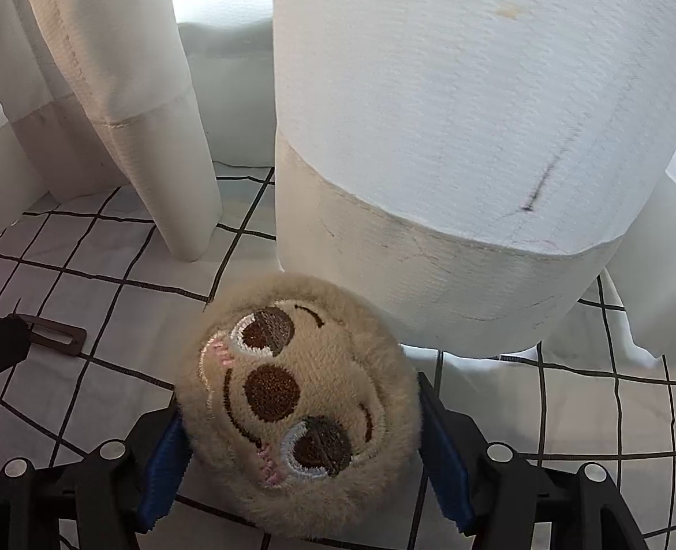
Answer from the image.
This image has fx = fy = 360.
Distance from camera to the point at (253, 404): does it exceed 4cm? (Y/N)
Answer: Y
